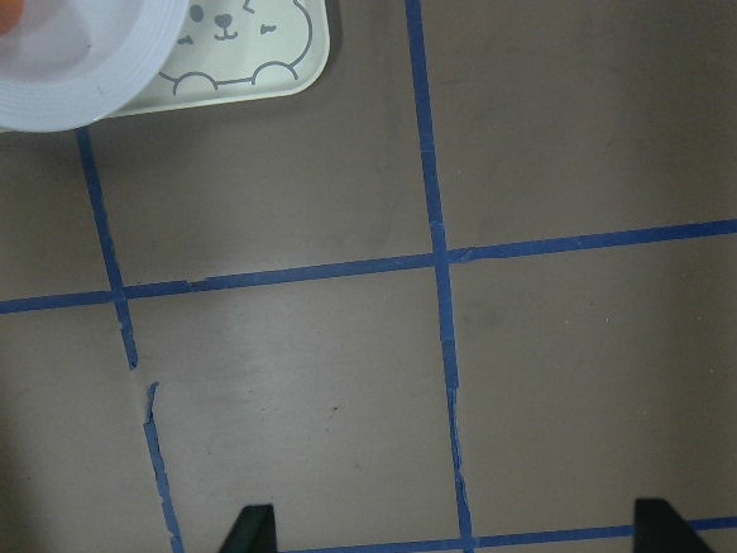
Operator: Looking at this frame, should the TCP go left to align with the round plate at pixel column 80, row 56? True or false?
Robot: True
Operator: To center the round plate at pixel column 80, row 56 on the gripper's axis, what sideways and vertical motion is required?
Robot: Left: 23.6 cm, then up: 20.3 cm
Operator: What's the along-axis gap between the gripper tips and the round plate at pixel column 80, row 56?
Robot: 25.7 cm
